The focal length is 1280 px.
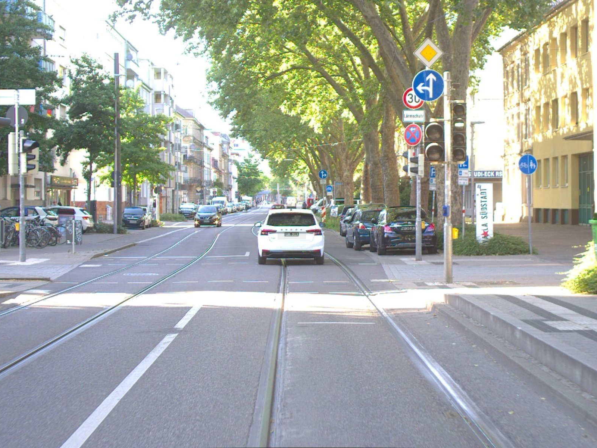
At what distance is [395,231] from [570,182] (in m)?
38.2

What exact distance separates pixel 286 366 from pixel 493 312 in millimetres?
2916

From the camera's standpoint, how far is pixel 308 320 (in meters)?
17.0

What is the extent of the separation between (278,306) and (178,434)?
10.9 meters

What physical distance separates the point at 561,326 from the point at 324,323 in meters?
4.70

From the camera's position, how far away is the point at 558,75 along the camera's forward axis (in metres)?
77.5

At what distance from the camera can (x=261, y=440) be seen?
844 centimetres

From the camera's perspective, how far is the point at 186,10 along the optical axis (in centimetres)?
4329

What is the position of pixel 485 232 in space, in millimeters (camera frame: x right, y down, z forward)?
(5547, 240, 37831)

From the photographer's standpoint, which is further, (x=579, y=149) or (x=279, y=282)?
(x=579, y=149)

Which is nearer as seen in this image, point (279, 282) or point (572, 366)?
point (572, 366)

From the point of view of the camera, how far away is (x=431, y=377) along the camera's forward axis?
11.6m

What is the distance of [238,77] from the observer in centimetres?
7573

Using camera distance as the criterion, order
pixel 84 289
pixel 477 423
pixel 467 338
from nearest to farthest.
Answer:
pixel 477 423 → pixel 467 338 → pixel 84 289

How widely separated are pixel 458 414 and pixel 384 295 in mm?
12362

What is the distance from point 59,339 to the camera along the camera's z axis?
15031 mm

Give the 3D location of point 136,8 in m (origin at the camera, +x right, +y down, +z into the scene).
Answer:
(-5.32, -7.01, 41.90)

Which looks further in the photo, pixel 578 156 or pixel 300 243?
pixel 578 156

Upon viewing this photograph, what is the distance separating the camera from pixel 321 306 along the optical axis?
771 inches

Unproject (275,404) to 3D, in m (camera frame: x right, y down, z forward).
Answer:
(-0.18, 1.42, 10.10)

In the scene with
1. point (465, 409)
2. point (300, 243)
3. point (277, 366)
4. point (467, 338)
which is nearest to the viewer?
point (465, 409)

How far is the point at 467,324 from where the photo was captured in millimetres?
14835

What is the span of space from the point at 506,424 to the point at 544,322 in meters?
4.43
